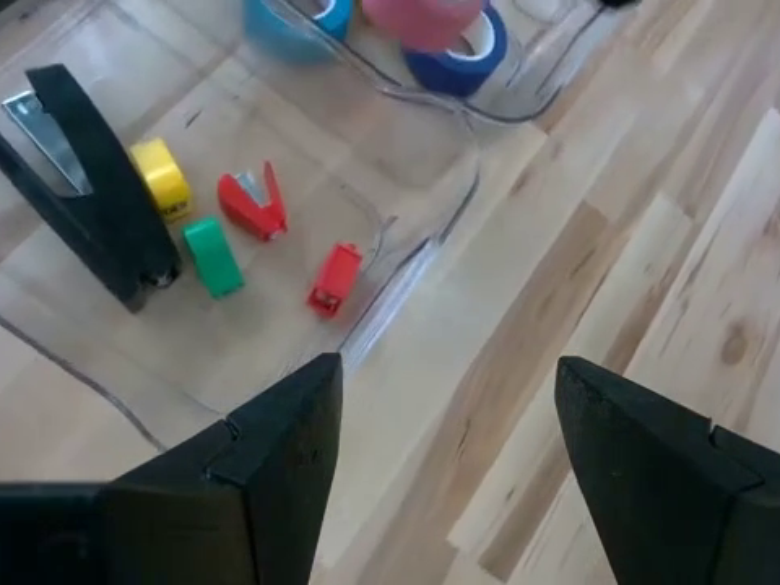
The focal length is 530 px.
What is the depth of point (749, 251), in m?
0.40
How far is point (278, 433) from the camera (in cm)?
7.1
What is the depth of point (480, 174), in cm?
34.3
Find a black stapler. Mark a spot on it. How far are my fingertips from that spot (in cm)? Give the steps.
Where the fingertips would meet: at (454, 388), depth ≈ 11.0 cm
Black stapler: at (73, 173), depth ≈ 24.7 cm
Ahead = object depth − fingertip depth = 24.7 − 11.0 = 13.7 cm
Right of the fingertips ≈ -16.7 cm
Down from the fingertips ≈ -7.8 cm
Straight-line distance = √(ahead² + right² + down²) = √(13.7² + (-16.7)² + (-7.8)²) = 23.0 cm
